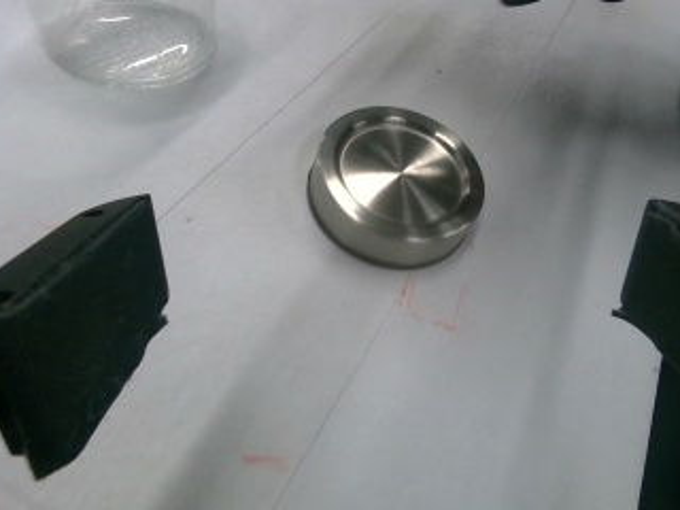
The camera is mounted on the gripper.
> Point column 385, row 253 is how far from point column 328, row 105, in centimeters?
8.9 cm
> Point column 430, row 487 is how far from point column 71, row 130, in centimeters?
18.9 cm
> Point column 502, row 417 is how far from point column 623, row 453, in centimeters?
4.7 cm
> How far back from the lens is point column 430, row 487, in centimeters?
14.2 cm
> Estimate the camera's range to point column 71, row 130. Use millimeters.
189 mm
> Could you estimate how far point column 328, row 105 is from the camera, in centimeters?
22.3 cm
